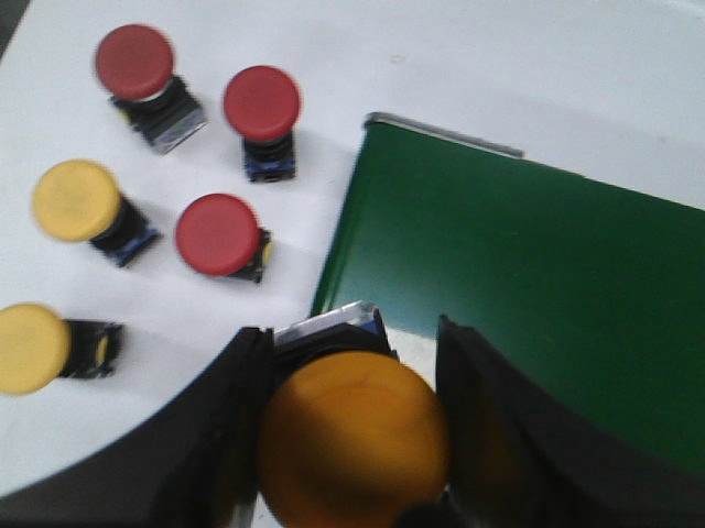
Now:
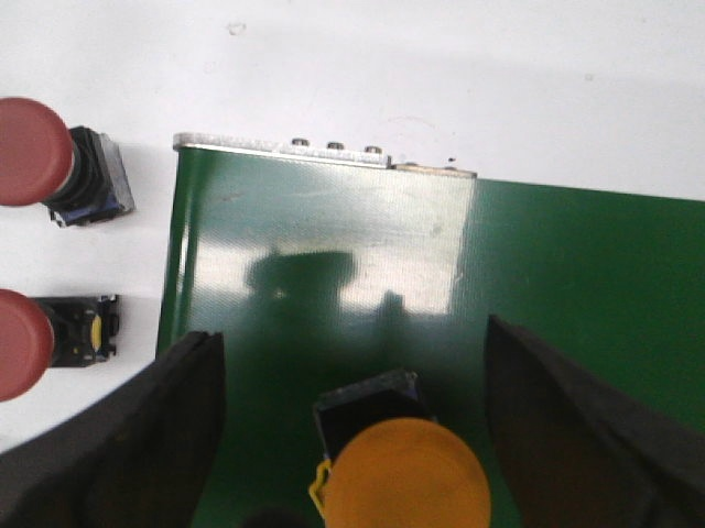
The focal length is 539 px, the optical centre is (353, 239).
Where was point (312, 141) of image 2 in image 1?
hidden
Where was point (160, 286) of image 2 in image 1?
[309, 237]
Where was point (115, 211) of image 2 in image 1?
[286, 173]
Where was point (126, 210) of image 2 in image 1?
[294, 174]
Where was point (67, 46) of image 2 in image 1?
[269, 48]
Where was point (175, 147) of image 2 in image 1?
[366, 123]
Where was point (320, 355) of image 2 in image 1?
[450, 293]
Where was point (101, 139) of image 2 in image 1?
hidden
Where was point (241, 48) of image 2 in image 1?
[398, 74]
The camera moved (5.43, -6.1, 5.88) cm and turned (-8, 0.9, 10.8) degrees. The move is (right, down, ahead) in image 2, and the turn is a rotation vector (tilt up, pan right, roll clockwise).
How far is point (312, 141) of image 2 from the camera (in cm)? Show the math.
In image 1: hidden, so can't triangulate
Depth by eye ≈ 27.0 cm
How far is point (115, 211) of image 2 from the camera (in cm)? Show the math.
In image 1: (286, 173)
Lens distortion: small
With the camera's turn undone = (286, 173) rotated by (8, -0.9, -10.8) degrees = (257, 110)
Disparity in x = 257 - 115 = 142 px
Pixels from centre = 257 - 353 = -96 px
Depth = (focal length × move right - pixels from centre × move ahead) / disparity = (539 × 5.43 - (-96) × 5.88) / 142 = (2926.77 - (-564.48)) / 142 = 3491.25 / 142 = 24.6 cm
